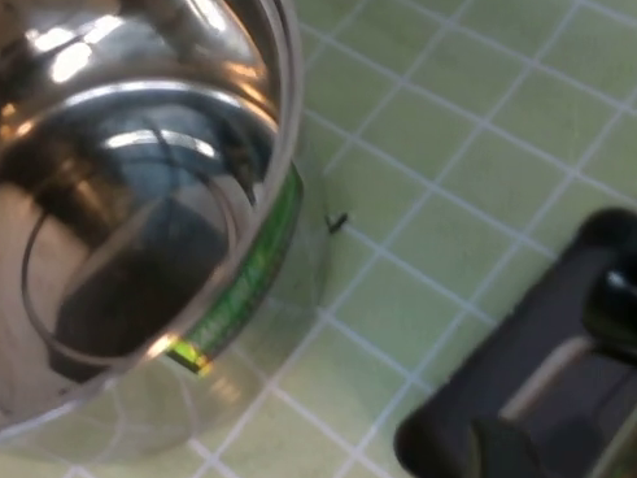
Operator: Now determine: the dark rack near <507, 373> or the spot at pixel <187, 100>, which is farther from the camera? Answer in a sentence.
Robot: Of the dark rack near <507, 373> and the spot at pixel <187, 100>, the one farther from the camera is the spot at pixel <187, 100>.
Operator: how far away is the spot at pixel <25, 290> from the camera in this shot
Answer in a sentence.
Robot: The spot at pixel <25, 290> has a depth from the camera of 0.396 m.
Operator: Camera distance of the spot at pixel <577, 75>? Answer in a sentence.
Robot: In this image, the depth of the spot at pixel <577, 75> is roughly 0.388 m.
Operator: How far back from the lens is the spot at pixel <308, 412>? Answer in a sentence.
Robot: The range from the camera to the spot at pixel <308, 412> is 0.350 m.
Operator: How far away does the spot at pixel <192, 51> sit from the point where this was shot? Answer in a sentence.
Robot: Looking through the camera, the spot at pixel <192, 51> is about 0.379 m away.
